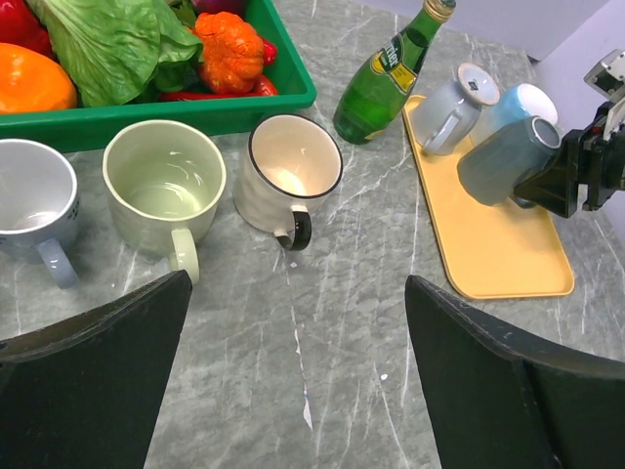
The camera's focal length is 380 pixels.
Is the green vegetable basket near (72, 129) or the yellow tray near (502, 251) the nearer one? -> green vegetable basket
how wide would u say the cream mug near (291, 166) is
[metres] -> 0.076
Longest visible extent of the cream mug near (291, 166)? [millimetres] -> 114
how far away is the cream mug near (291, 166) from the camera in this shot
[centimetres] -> 41.2
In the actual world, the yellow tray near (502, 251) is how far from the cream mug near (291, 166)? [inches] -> 12.2
